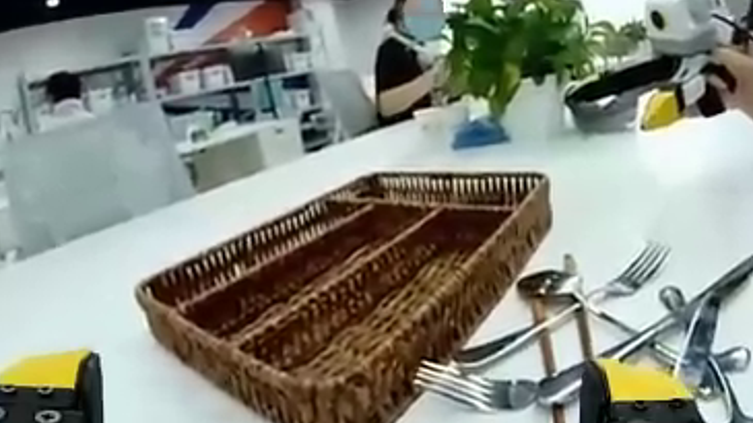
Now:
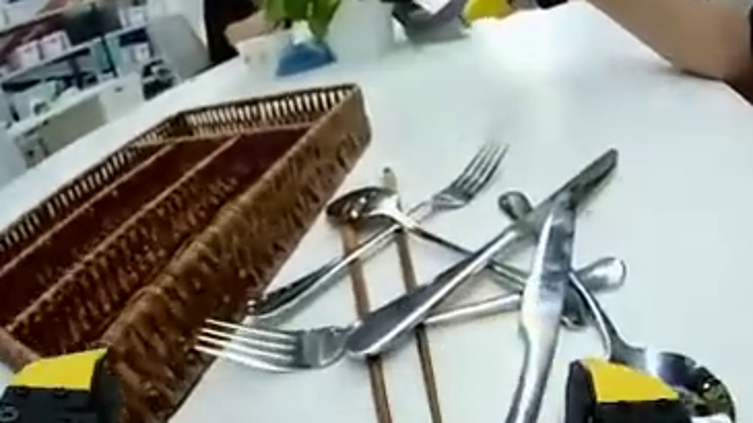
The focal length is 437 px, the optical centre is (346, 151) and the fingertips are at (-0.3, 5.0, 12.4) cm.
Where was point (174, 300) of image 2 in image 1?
[406, 342]
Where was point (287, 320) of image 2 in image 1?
[488, 370]
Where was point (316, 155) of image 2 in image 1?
[514, 236]
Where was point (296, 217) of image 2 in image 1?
[494, 287]
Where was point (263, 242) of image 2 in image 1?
[470, 305]
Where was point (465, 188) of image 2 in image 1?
[633, 279]
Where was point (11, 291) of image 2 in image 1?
[215, 309]
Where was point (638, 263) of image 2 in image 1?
out of view
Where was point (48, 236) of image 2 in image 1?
[252, 267]
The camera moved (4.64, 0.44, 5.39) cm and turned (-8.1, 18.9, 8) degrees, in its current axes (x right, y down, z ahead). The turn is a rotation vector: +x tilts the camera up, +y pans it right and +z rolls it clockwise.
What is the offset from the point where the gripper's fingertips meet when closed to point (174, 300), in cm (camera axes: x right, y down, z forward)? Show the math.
Same point in image 1: (406, 342)
Lens distortion: too large to triangulate
Estimated depth ~ 17.5 cm
Right of the camera ~ -7.7 cm
Down from the camera ~ 6.6 cm
From the fingertips = (right, down, depth) - fingertips = (-7.7, 6.6, 17.5) - (-0.3, 5.0, 12.4) = (-7.4, 1.6, 5.1) cm
Is that point where the fingertips would close? no
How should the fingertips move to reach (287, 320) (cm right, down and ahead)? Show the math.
Same point in image 1: (488, 370)
Lens distortion: too large to triangulate
Estimated depth ~ 20.6 cm
Right of the camera ~ -3.0 cm
Down from the camera ~ 8.5 cm
From the fingertips = (right, down, depth) - fingertips = (-3.0, 8.5, 20.6) - (-0.3, 5.0, 12.4) = (-2.7, 3.5, 8.2) cm
Is that point where the fingertips would close? no
